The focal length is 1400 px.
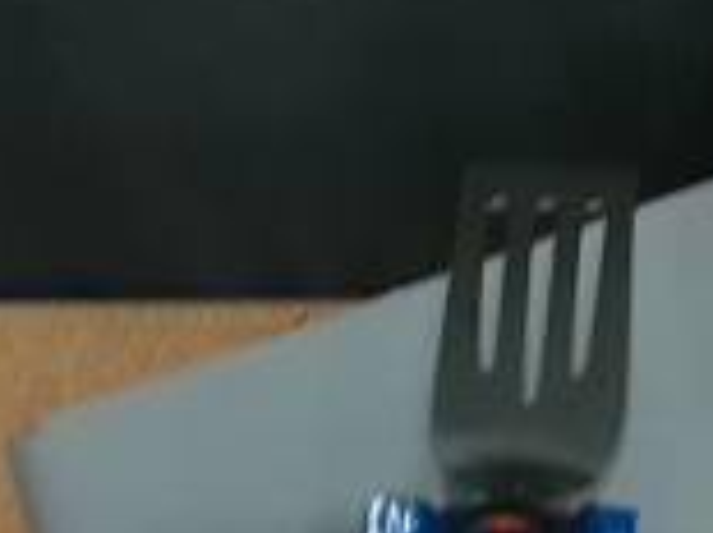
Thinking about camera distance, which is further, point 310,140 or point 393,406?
point 310,140

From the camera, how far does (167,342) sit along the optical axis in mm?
625

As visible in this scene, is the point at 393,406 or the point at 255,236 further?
the point at 255,236

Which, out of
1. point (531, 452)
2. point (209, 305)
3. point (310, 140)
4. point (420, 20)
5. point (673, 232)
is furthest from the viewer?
point (209, 305)

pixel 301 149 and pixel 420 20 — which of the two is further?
pixel 301 149

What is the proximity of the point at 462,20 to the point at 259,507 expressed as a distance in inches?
9.48

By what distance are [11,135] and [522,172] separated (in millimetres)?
271

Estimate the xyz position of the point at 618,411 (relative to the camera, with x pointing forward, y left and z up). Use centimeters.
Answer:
(29.9, -5.6, -3.1)

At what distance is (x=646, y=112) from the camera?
525 millimetres

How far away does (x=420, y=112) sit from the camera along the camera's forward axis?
21.03 inches

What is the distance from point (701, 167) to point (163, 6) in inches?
8.40

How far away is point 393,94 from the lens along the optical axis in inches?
20.72

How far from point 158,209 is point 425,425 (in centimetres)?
30.3

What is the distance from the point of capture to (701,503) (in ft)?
0.949

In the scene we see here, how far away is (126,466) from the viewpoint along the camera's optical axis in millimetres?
311

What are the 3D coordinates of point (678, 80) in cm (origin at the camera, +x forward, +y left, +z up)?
(50.9, -11.7, 6.8)

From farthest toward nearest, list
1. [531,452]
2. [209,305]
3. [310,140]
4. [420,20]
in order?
[209,305] → [310,140] → [420,20] → [531,452]

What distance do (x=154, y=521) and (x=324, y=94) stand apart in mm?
255

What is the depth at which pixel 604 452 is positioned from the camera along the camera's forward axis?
11.52 inches

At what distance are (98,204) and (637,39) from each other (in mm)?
229

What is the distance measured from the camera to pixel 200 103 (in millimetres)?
534

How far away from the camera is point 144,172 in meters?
0.569

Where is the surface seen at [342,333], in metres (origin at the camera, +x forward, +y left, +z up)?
(0.323, 0.003, -0.015)
